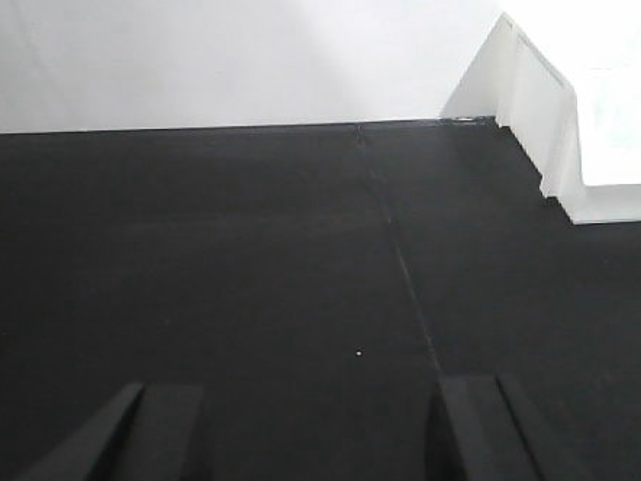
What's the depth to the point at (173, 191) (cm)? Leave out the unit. 64.0
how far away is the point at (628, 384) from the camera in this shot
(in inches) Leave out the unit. 18.1
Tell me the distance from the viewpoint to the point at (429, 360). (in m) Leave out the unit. 0.476
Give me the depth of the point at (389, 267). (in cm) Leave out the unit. 55.7
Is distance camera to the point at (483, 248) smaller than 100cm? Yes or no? Yes.
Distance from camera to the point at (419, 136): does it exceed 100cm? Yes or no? No.
